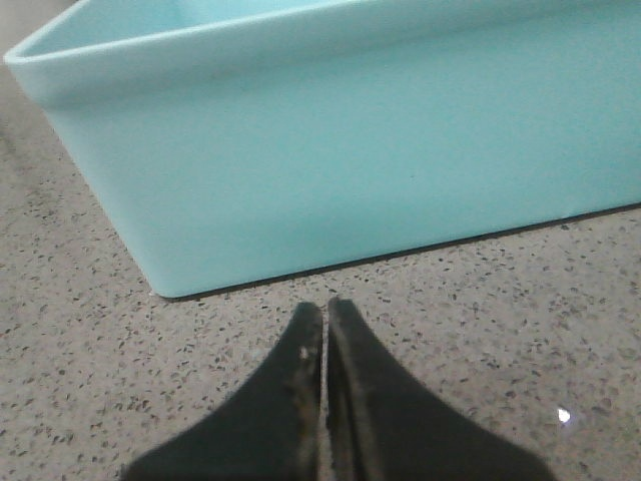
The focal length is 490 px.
Prompt: Of pixel [550, 206] and the speckled grey stone-look tabletop at pixel [481, 332], which sits deeper in the scene? Answer in a sentence.
Response: The farther one is pixel [550, 206].

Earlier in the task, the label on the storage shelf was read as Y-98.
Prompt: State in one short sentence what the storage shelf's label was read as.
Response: The storage shelf's label was read as Y-98.

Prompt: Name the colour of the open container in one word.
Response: Turquoise

Prompt: Can you tell how far the large pale turquoise-blue plastic box at pixel [331, 150] is from the camera? Tell me briefly.
Response: Estimated at 16.2 centimetres.

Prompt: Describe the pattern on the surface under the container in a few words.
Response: Fine, multi-toned speckles

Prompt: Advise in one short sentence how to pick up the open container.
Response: Grip it firmly by its rim and lift it slowly, keeping it level.

